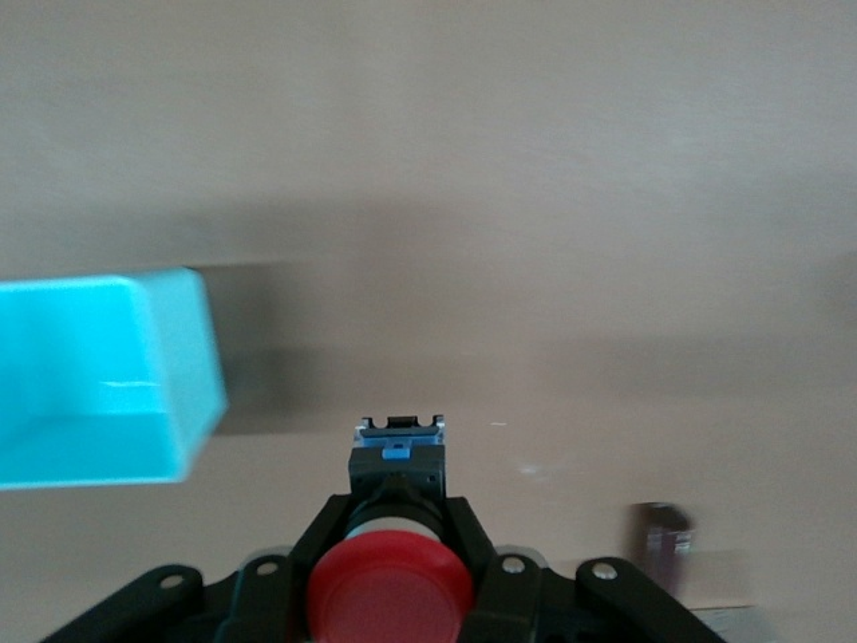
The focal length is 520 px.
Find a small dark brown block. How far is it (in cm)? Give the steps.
Pixel: (660, 537)
Opposite edges: (625, 539), (688, 553)
Size in the image = √((688 − 625)² + (553 − 539)²) = 65 px
Real size ≈ 4.0 cm
Distance from the camera = focal length × real size / size in the image = 520 × 4.0 / 65 = 32.0 cm
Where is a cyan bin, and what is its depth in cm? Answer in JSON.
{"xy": [101, 377], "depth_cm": 33.1}
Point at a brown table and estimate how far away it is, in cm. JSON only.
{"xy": [563, 201], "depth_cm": 29.2}
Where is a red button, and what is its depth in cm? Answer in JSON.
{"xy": [390, 587], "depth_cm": 11.2}
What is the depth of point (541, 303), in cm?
30.8
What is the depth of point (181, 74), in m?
0.28
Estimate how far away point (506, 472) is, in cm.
34.0
